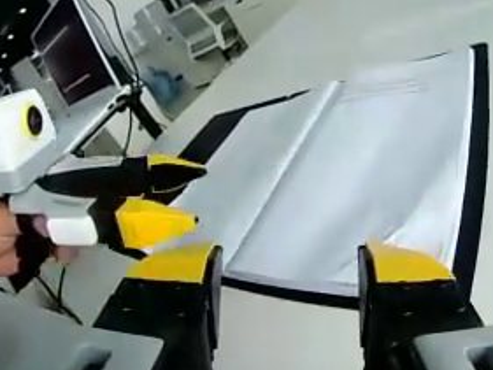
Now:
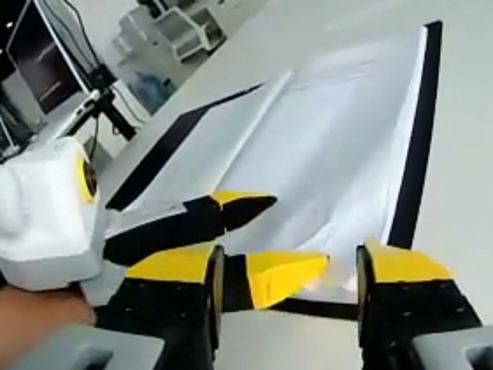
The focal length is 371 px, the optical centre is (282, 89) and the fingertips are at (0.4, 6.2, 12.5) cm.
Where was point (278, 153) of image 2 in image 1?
[335, 161]
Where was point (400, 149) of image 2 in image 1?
[461, 167]
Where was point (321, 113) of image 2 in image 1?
[377, 125]
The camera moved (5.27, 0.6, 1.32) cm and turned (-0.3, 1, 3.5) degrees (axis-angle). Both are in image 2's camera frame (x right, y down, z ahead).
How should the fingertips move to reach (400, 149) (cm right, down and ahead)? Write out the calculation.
Same point in image 1: (461, 167)
Lens distortion: too large to triangulate
Depth: about 24.0 cm
Right of the camera: about 8.0 cm
Down from the camera: about 4.1 cm
Offset = (right, down, depth) - fingertips = (8.0, 4.1, 24.0) - (0.4, 6.2, 12.5) = (7.6, -2.1, 11.5) cm
If I closed now, would that point be between the fingertips? no
